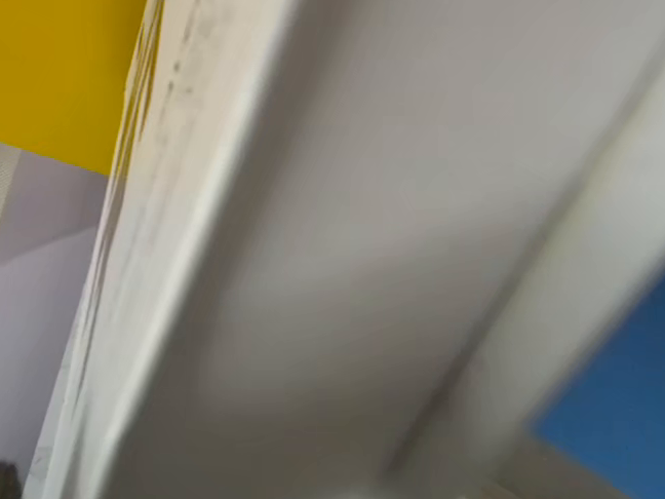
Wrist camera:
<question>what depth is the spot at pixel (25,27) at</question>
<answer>298 mm</answer>
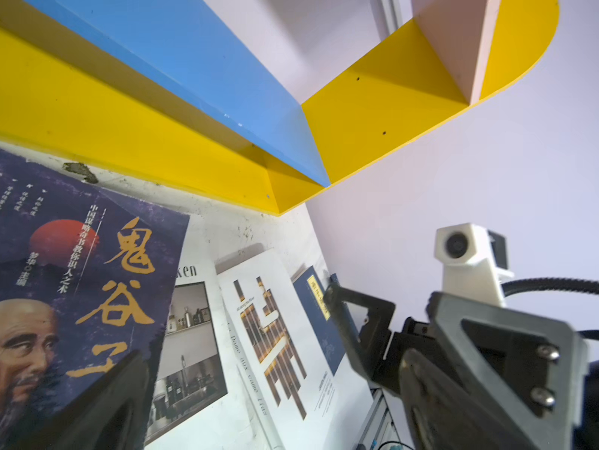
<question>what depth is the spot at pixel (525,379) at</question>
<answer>145 mm</answer>
